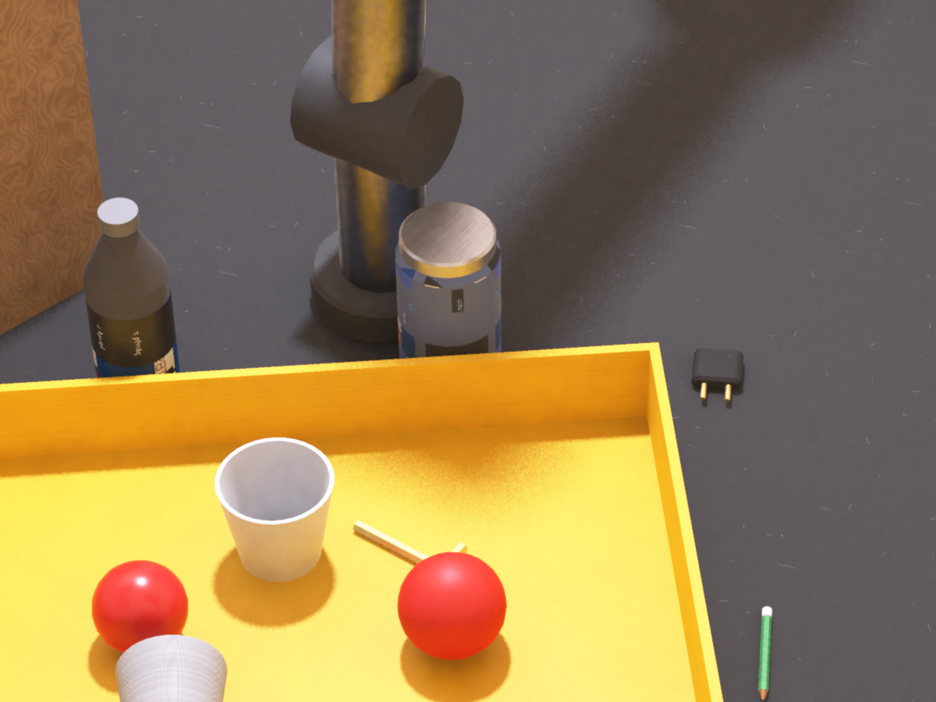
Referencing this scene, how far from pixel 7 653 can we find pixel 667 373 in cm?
56.9

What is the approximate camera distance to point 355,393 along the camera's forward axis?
2275 mm

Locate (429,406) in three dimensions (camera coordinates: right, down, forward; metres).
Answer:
(-0.030, 0.043, 2.291)

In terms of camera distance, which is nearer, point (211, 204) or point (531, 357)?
point (531, 357)

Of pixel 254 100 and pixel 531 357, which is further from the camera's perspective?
pixel 254 100

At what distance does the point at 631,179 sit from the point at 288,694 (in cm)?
62.4

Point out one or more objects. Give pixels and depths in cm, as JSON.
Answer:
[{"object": "cup", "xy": [276, 505], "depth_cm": 222.9}, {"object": "charger", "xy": [717, 370], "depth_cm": 233.8}]

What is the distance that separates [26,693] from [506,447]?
0.421m

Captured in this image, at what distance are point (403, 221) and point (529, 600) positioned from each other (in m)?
0.336

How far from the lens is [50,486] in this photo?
7.453 feet

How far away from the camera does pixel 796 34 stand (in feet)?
8.752

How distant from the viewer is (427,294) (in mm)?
2254

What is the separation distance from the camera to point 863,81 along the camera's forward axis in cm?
261.8

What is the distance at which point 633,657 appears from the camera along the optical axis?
7.026ft

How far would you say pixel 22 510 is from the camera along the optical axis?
7.394 ft

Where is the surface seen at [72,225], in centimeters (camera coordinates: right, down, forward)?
(-31.8, -10.1, 238.8)

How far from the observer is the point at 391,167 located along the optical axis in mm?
2252
